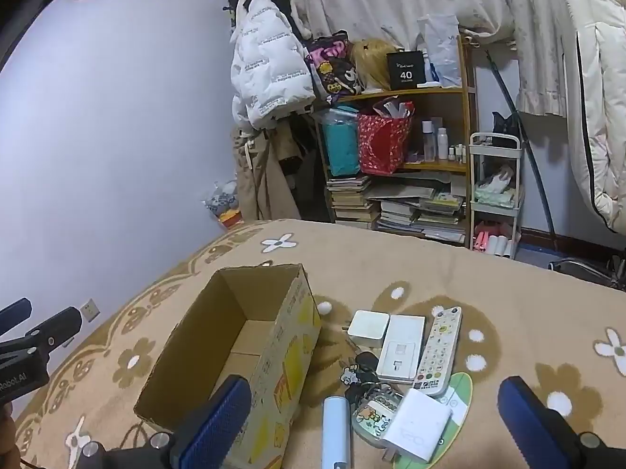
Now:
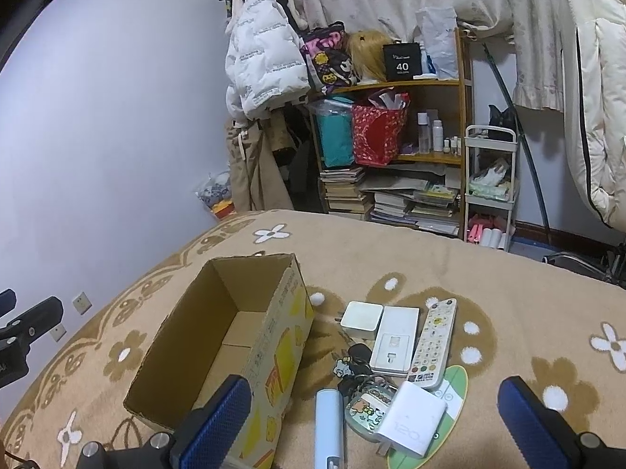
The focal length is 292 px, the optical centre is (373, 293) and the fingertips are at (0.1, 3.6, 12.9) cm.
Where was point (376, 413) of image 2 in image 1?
[382, 419]
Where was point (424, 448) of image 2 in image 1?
[429, 453]
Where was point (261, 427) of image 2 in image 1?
[269, 433]
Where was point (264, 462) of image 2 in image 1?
[272, 467]
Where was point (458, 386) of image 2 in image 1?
[463, 393]
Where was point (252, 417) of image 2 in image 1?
[258, 422]
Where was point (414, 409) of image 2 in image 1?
[420, 415]
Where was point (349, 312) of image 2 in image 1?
[356, 320]
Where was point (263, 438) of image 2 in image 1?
[271, 444]
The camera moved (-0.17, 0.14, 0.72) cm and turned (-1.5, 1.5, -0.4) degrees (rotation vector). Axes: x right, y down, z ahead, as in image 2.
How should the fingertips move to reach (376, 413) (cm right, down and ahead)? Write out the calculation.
Same point in image 1: (382, 419)
Lens distortion: small
Without the rotation = (382, 419) rotated by (1.5, -1.5, 0.4) degrees = (373, 410)
Shift in x = 373 − 376 = -3 px, too small to triangulate
Depth ≈ 27.9 cm
Right of the camera ≈ 0.3 cm
Down from the camera ≈ 12.1 cm
From the fingertips = (right, down, depth) − fingertips = (0.3, 12.1, 27.9) − (0.1, 3.6, 12.9) = (0.2, 8.5, 15.0) cm
Between the fingers? no
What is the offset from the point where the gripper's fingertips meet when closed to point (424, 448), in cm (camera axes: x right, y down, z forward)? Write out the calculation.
Same point in image 1: (429, 453)
Lens distortion: too large to triangulate
Depth ≈ 23.6 cm
Right of the camera ≈ 4.6 cm
Down from the camera ≈ 14.1 cm
From the fingertips = (right, down, depth) − fingertips = (4.6, 14.1, 23.6) − (0.1, 3.6, 12.9) = (4.5, 10.5, 10.7) cm
Between the fingers? no
